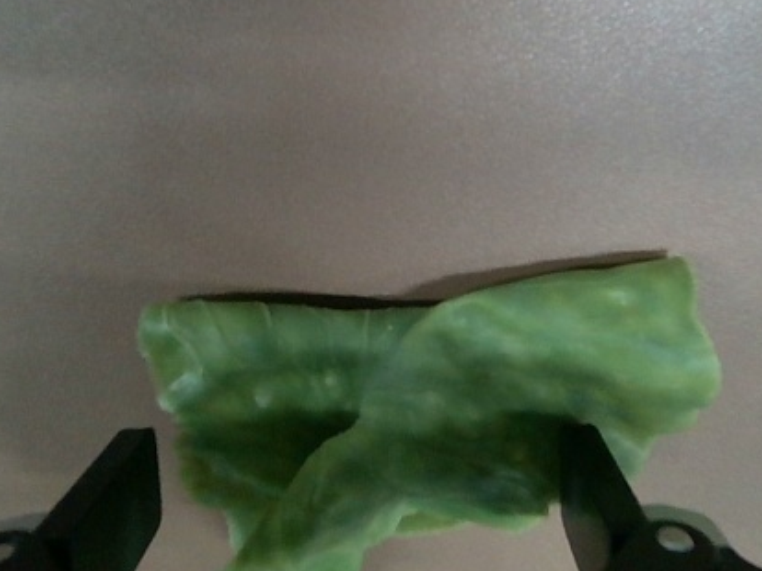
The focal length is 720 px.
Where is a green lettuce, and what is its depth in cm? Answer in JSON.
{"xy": [339, 430], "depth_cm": 14.8}
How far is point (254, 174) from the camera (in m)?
0.139
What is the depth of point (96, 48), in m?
0.132
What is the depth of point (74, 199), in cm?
14.1
